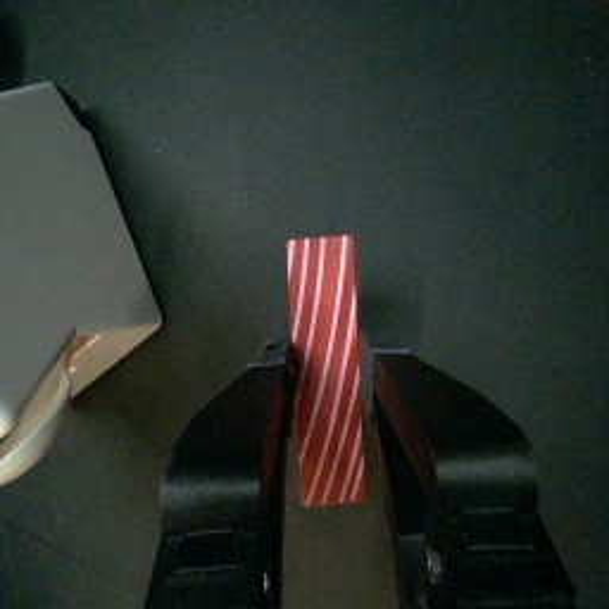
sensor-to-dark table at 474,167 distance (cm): 17.6
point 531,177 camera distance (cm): 17.3
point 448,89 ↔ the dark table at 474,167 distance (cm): 3.1
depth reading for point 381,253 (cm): 18.2
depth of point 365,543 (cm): 19.2
